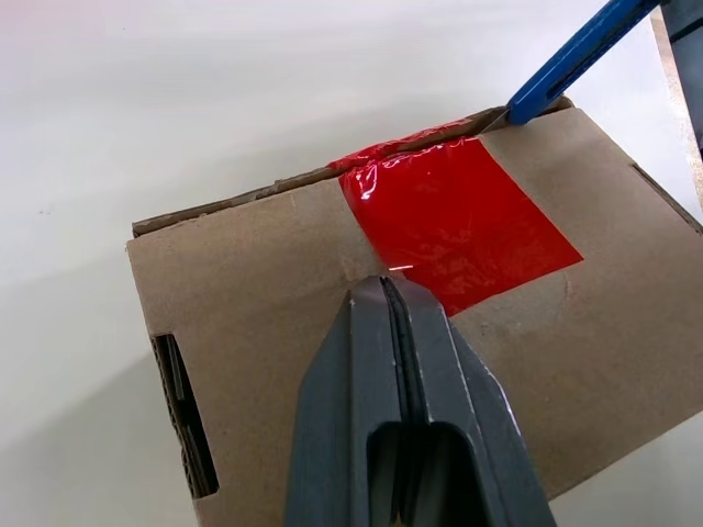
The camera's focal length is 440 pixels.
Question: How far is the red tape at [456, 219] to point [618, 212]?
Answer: 2 inches

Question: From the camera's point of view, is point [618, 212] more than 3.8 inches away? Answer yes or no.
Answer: yes

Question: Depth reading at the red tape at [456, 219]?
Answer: 5 inches

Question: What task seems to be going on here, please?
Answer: A taped cardboard box seems to be being cut open with a blue tool.

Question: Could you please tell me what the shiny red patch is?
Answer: A piece of red tape

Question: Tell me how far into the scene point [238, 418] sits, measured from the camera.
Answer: 3 inches

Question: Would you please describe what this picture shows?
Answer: A dark gripper is over a brown cardboard box with red tape across its edge, while a blue tool touches the box's edge on a white surface.

